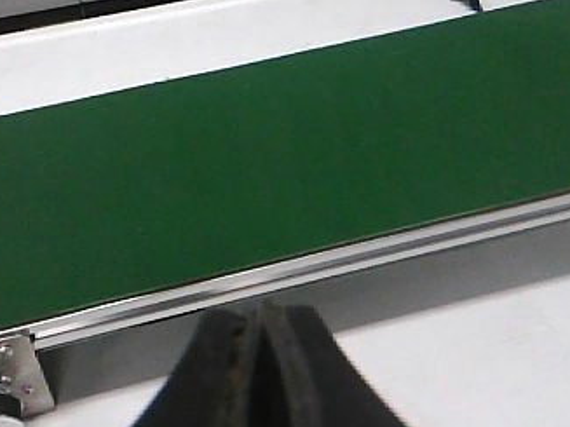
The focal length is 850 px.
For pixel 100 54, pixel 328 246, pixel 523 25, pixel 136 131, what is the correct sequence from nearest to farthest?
pixel 328 246 < pixel 136 131 < pixel 523 25 < pixel 100 54

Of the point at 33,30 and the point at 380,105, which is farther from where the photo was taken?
the point at 33,30

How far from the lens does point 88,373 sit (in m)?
0.448

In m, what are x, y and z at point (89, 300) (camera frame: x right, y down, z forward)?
(-0.090, 0.040, 0.395)

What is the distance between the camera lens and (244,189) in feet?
1.433

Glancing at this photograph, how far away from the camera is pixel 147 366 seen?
450 mm

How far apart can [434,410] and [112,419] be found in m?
0.160

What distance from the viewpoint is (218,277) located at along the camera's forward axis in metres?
0.403

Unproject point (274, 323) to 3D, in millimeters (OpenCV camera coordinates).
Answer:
(-1, 14, 112)

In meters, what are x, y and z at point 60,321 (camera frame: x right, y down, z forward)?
(-0.103, 0.050, 0.393)

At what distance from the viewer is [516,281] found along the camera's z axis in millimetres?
477

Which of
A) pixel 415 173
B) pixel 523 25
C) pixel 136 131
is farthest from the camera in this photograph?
pixel 523 25

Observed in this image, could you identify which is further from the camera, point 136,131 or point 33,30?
point 33,30

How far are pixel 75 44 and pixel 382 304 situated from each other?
320 millimetres

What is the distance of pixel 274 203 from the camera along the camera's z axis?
16.91 inches

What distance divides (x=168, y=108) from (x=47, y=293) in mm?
134

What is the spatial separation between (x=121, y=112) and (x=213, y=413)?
40.6 cm

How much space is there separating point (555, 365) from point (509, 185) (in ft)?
0.309

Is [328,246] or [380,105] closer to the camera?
[328,246]

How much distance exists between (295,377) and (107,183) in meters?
0.360

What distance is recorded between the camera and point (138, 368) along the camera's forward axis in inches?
17.72

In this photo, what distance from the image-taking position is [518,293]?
1.547 ft

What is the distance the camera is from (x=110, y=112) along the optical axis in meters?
0.479
